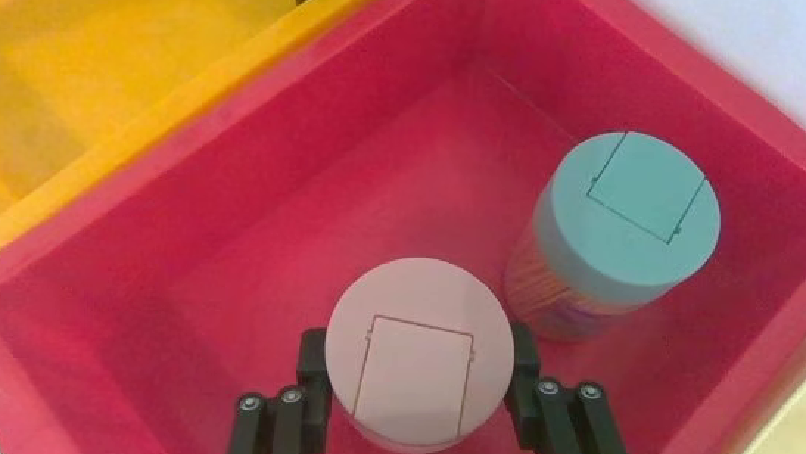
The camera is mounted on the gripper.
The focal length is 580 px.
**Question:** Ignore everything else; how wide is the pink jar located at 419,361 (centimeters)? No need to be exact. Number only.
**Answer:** 5

